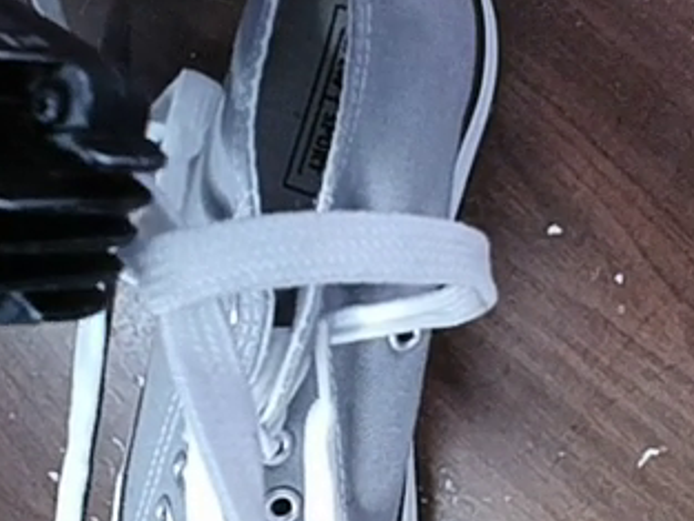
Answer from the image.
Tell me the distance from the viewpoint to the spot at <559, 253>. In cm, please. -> 19.4 cm.
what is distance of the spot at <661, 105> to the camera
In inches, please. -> 7.3 in.
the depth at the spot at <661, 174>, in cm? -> 18.6 cm.
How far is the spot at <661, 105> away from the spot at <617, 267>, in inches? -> 1.7 in.
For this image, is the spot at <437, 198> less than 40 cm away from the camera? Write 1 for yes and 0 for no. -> 1
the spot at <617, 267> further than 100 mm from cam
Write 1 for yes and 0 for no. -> 1
